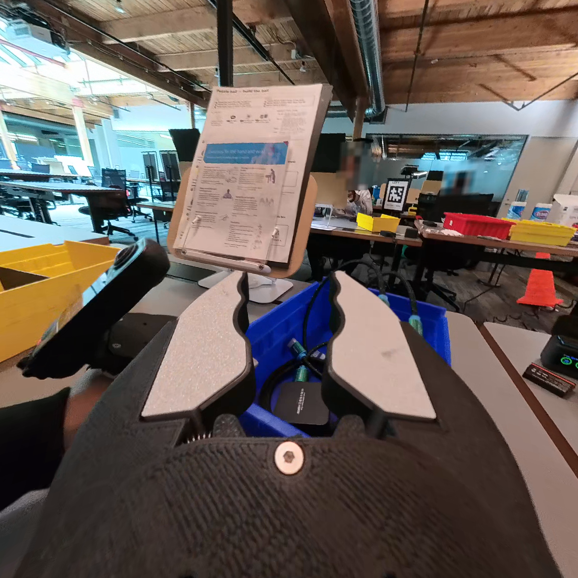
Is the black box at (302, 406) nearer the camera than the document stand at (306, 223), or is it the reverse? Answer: the black box
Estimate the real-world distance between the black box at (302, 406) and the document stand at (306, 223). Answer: 0.36 metres
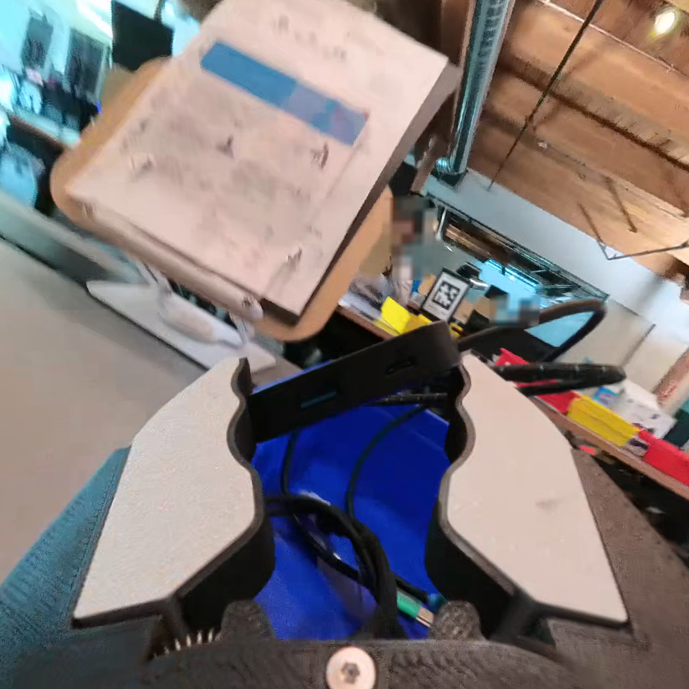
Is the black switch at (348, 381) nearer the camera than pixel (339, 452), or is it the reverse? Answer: the black switch at (348, 381)
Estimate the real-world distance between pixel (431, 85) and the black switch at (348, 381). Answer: 0.60 metres
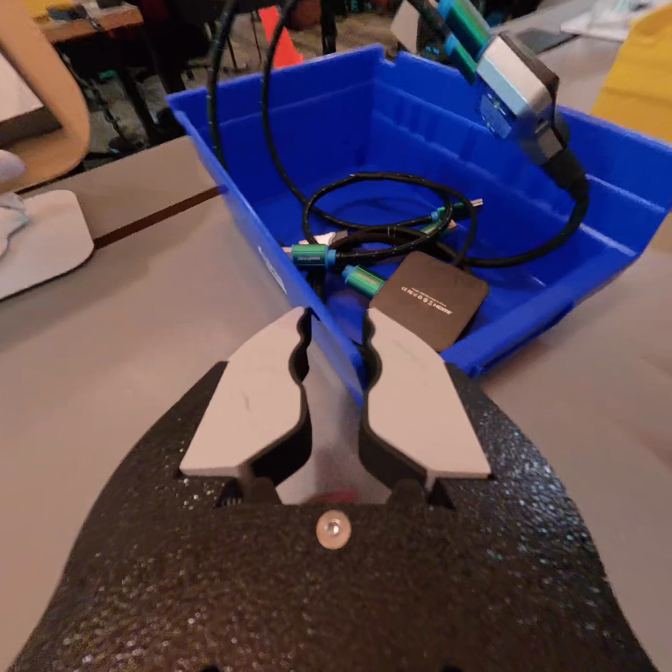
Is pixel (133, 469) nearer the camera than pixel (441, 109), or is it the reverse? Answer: pixel (133, 469)
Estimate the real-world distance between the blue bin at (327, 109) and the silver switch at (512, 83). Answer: 0.20 metres
